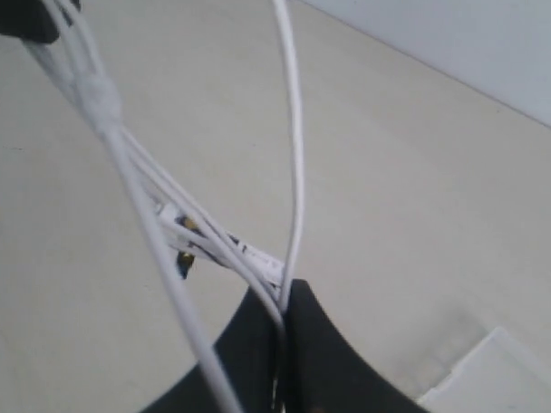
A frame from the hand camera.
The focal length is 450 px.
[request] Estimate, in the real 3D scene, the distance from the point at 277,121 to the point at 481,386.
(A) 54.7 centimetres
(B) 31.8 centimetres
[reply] B
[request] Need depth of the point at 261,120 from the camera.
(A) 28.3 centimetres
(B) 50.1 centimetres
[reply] B
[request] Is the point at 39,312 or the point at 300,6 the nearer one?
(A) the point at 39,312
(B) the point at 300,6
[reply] A
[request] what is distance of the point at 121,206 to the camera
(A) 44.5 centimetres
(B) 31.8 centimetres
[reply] A
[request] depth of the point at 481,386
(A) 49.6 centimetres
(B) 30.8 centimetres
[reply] B
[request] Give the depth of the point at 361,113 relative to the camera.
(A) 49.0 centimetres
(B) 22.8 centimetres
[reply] A
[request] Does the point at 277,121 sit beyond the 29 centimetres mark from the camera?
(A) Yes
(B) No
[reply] A
